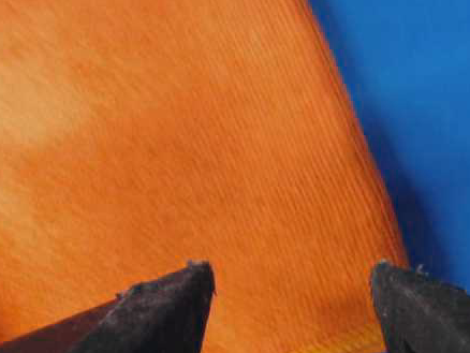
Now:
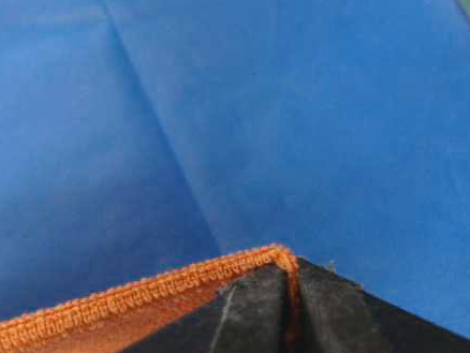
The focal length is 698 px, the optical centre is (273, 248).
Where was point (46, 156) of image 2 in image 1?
out of view
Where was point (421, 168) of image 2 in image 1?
out of view
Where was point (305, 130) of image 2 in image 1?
out of view
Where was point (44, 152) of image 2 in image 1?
out of view
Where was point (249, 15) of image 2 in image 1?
out of view
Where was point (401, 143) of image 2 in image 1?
out of view
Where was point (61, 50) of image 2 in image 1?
out of view
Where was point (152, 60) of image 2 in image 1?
out of view
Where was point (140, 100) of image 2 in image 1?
out of view
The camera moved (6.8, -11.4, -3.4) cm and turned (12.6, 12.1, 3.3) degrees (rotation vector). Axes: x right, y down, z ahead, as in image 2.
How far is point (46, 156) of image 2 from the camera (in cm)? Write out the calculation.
In image 1: out of view, so can't triangulate
Depth by eye: about 33.7 cm
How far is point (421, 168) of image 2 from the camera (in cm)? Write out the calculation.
In image 1: out of view, so can't triangulate
Depth by eye: about 34.1 cm
